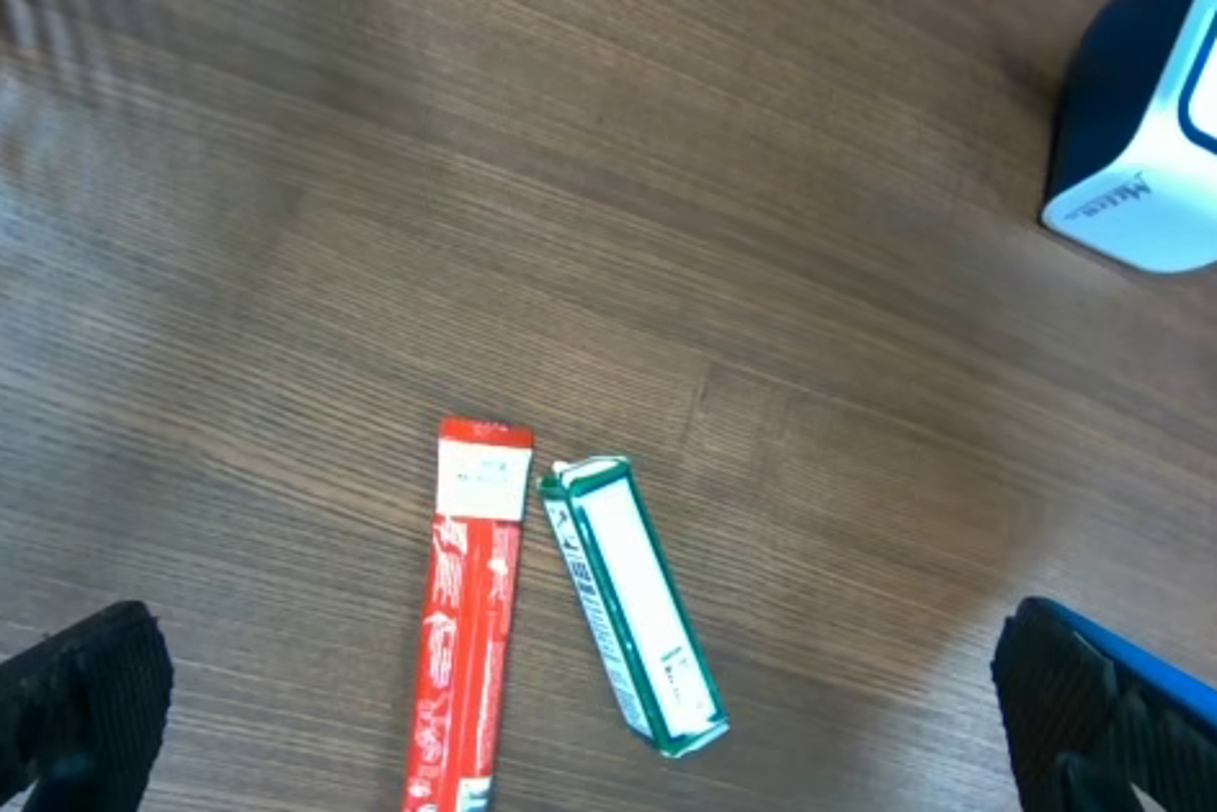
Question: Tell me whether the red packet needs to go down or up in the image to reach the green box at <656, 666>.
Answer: Down.

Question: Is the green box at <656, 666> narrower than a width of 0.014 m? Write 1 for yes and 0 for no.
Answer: 0

